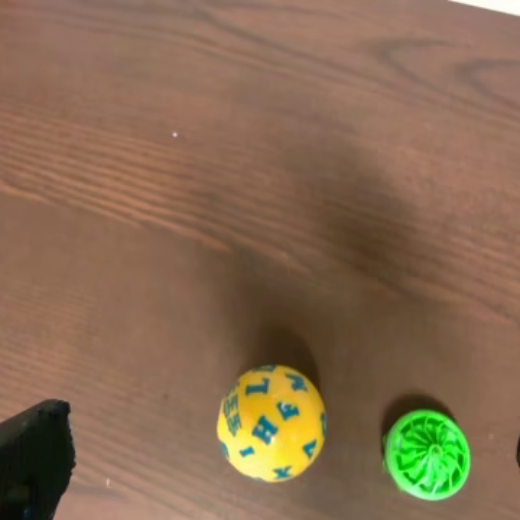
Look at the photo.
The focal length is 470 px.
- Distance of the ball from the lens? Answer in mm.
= 252
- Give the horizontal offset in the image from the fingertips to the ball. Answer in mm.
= 9 to the left
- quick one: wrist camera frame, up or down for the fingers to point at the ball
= down
